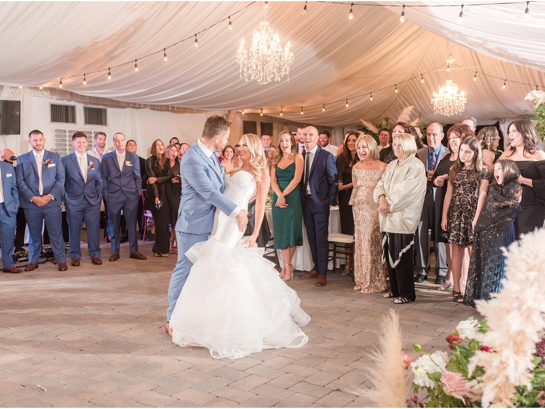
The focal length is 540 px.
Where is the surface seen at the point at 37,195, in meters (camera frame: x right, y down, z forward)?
(-2.93, -0.11, 6.73)

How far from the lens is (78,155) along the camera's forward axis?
23.7ft

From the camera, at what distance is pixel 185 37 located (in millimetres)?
7527

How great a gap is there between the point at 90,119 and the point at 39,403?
890 cm

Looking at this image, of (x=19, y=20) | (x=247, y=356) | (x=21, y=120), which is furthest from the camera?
(x=21, y=120)

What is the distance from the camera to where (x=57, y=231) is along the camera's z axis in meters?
6.83

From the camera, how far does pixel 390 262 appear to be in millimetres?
5120

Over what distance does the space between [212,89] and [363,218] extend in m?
5.71

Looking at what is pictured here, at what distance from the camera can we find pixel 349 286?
5826 millimetres

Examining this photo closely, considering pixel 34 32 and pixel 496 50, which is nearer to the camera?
pixel 496 50

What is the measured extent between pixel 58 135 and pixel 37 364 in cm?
786

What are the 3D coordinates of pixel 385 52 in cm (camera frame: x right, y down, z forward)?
(231, -312, 1098)

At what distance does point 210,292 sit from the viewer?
379cm

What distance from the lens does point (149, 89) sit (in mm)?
9652

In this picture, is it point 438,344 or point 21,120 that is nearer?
point 438,344

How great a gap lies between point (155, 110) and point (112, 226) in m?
5.17

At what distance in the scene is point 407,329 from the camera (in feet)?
13.9

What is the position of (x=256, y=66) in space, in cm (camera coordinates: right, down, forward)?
(-23, -201, 780)

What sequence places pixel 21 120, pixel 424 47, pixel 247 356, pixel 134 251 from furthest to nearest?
pixel 424 47 > pixel 21 120 > pixel 134 251 > pixel 247 356

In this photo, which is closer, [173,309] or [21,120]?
[173,309]

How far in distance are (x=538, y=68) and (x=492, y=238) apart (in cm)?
185

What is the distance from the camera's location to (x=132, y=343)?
395 centimetres

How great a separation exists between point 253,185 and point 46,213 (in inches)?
146
